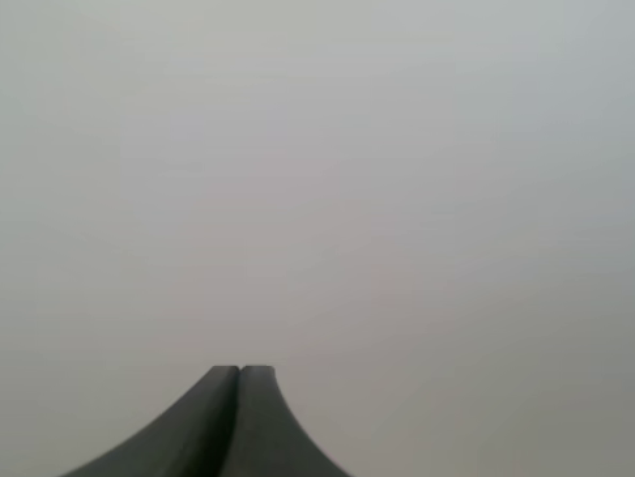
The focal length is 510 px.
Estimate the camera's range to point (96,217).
0.439 metres
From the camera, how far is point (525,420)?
0.427 metres
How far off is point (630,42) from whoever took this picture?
0.402 metres
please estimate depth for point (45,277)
0.434 metres
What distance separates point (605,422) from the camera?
0.425 metres
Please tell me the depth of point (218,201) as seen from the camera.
0.429 metres
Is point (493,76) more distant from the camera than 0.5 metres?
nope
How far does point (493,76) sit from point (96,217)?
0.353 metres
